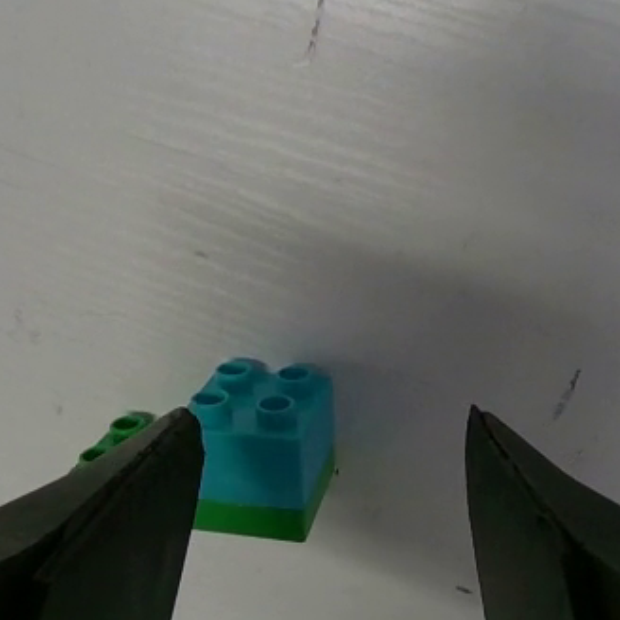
Question: In the picture, does the path from the cyan brick located at x=265, y=422 to the flat green brick located at x=254, y=518 go down or up?
Answer: down

Question: If the goal is clearance from the flat green brick located at x=254, y=518, is the correct sideways move for the gripper right or left?
Answer: right

Question: is the cyan brick located at x=265, y=422 on the right or left of the robot hand in this shot?
Answer: left

